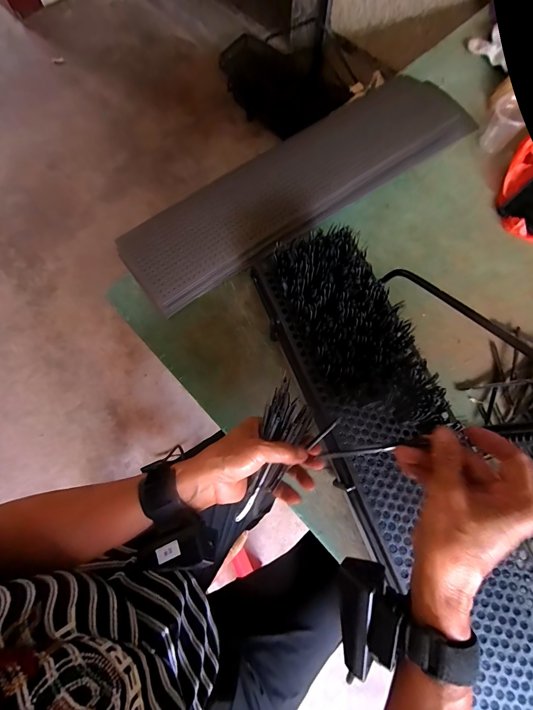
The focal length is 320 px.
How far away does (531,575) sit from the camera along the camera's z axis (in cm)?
31.8

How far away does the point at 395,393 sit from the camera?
0.340 meters

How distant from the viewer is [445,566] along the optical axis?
21.1 cm

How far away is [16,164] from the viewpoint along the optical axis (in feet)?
3.913

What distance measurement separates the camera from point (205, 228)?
49.3 centimetres

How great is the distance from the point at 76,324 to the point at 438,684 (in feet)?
3.976

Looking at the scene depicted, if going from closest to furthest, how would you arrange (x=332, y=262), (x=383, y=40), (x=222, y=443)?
(x=222, y=443)
(x=332, y=262)
(x=383, y=40)

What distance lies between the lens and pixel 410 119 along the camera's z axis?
552 mm

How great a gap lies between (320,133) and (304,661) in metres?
0.767

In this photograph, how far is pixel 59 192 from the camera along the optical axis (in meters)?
1.166

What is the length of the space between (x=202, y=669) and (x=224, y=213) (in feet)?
1.885

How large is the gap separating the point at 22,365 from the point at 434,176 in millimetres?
1259

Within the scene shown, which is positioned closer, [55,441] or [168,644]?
[168,644]

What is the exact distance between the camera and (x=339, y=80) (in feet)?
3.908

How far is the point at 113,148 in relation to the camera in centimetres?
127.9

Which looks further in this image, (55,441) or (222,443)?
(55,441)

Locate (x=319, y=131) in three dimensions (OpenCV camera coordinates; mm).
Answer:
(89, -378, 535)

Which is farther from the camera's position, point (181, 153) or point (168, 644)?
point (181, 153)

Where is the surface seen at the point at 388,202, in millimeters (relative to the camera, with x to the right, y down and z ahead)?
(212, -264, 549)

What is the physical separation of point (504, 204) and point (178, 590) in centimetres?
75.3

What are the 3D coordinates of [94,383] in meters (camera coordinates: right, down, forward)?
(-0.544, 0.091, 1.004)

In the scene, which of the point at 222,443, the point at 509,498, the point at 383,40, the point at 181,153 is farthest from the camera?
the point at 181,153

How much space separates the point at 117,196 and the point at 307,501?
130.8 centimetres
